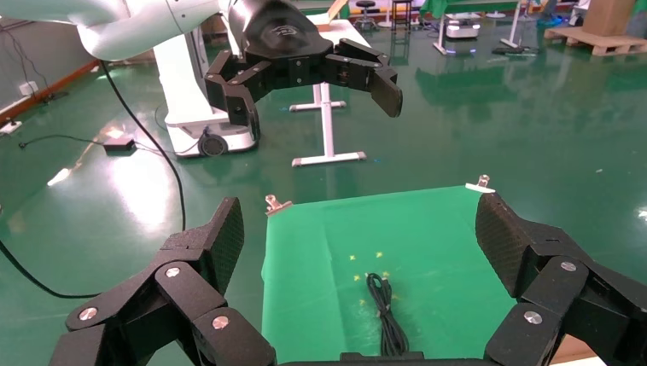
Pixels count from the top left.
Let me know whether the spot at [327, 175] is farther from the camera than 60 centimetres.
Yes
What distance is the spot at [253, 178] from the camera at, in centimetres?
122.3 centimetres
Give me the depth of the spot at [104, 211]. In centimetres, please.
109.0 centimetres
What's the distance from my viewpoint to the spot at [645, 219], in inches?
35.0 inches
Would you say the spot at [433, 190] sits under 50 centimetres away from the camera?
No
